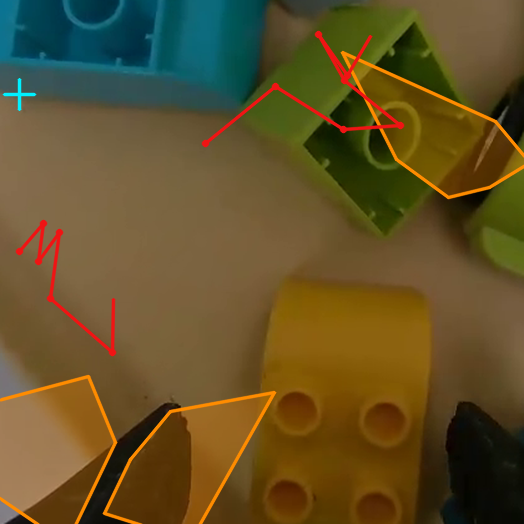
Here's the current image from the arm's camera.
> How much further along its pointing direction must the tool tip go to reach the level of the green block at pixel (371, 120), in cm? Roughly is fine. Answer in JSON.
{"estimate_cm": 2}
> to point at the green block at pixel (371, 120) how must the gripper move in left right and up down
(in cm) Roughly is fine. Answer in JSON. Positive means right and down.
{"right_cm": 1, "down_cm": -6}
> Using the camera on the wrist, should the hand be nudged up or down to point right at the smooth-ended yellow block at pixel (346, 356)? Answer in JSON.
{"estimate": "up"}
